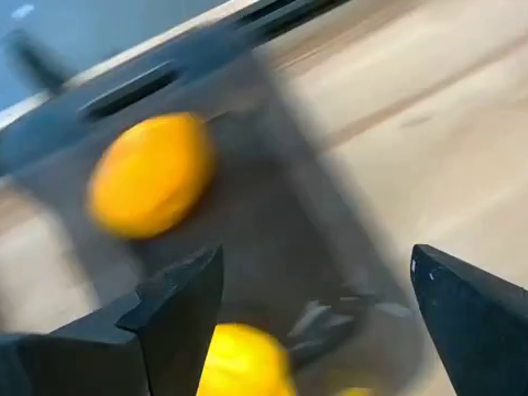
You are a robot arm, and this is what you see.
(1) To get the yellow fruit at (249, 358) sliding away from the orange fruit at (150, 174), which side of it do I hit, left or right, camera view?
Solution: left
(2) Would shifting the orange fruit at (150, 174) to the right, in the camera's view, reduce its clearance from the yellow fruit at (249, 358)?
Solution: yes
